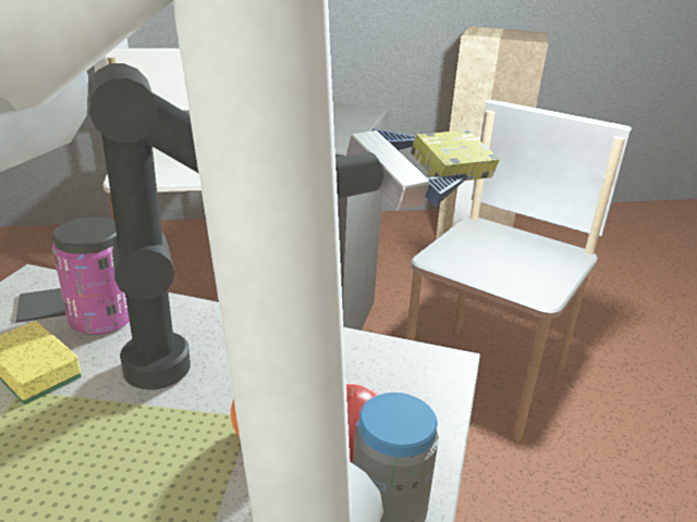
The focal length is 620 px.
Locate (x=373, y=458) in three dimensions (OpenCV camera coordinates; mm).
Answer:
(21, 171, 536)

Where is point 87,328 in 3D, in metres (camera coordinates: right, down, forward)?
(-0.348, 0.091, 0.826)

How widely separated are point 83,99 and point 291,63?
0.372ft

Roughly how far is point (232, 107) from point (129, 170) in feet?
1.263

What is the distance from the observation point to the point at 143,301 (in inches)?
27.63

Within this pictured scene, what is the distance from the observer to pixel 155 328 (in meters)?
0.724

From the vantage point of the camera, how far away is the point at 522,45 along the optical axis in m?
2.465

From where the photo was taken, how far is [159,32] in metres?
2.584

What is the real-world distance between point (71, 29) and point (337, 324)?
201mm

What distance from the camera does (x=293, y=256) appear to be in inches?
12.50

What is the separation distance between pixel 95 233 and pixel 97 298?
0.280 feet

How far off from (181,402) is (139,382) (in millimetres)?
57

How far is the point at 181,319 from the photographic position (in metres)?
0.879

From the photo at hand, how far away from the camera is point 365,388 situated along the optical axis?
66.0cm

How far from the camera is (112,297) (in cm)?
81.8

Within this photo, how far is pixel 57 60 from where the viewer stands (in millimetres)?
262

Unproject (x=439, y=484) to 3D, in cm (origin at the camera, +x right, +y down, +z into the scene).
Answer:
(9.4, 23.1, 64.2)
